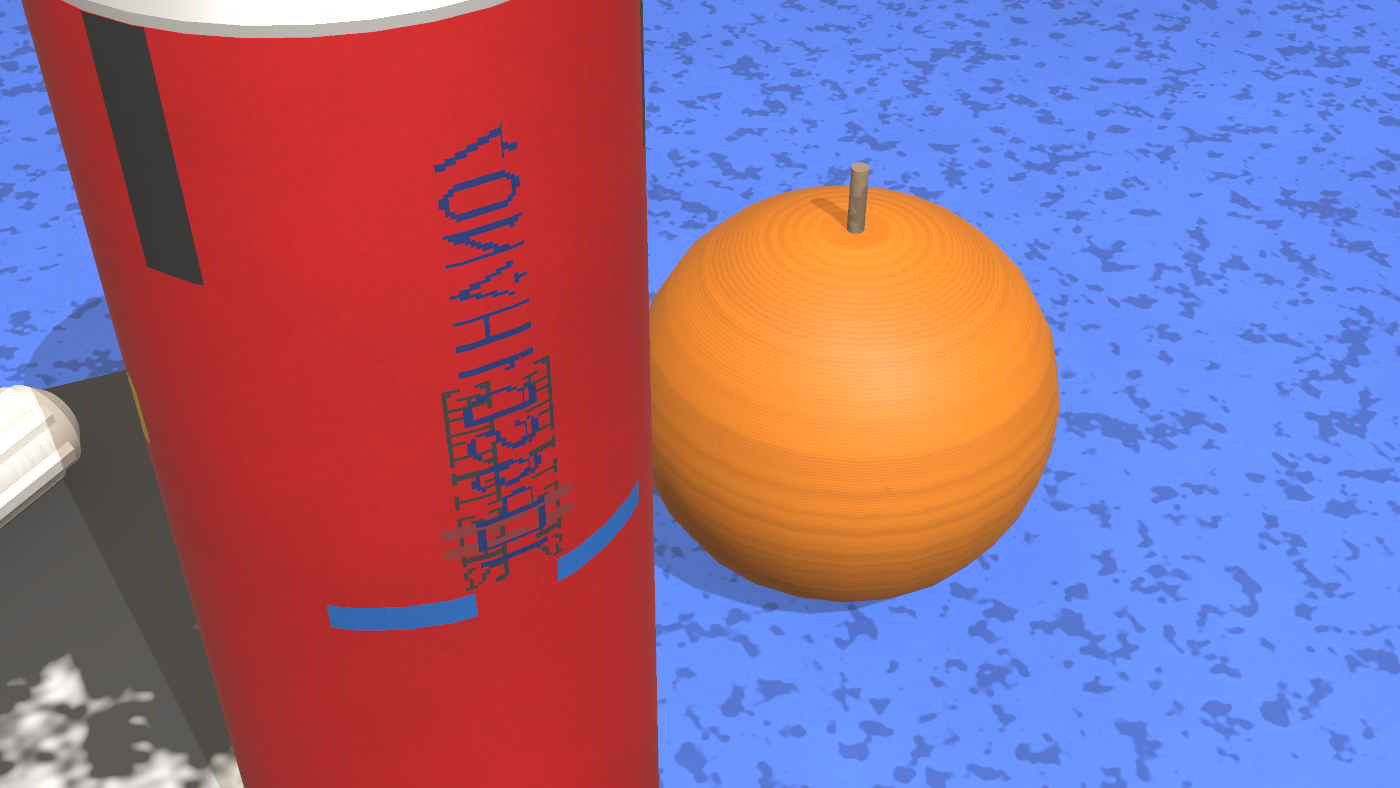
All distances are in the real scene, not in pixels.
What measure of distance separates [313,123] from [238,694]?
0.08 m

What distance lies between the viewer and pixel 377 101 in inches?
4.81

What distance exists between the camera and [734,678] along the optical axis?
9.55 inches

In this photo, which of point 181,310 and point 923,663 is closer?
point 181,310

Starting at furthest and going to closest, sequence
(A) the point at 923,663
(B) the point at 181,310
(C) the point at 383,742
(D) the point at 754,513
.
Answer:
(A) the point at 923,663, (D) the point at 754,513, (C) the point at 383,742, (B) the point at 181,310

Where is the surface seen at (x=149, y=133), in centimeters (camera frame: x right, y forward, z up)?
(-4.3, 12.6, 2.0)

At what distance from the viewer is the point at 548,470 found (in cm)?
15.3

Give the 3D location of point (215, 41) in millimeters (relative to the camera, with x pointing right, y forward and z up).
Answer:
(-36, 118, 26)

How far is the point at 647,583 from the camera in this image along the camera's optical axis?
18.3 cm

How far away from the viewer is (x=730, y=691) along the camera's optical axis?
0.24 meters

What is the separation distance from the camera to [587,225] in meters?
0.14

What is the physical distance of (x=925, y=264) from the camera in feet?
0.74

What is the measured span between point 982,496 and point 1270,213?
0.15 meters

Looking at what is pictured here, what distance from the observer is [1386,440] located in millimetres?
285

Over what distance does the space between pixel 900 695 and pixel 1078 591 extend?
37 mm

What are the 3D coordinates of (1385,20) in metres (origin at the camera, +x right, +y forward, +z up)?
(0.176, 0.413, 0.096)

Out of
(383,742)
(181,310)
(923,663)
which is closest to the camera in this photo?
(181,310)

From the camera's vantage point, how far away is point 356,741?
169 mm

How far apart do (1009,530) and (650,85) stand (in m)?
0.17

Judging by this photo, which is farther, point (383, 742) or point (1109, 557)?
point (1109, 557)

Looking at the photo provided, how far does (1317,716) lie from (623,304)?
141 mm

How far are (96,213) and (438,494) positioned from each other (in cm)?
3.8

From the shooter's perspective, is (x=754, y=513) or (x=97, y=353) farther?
(x=97, y=353)
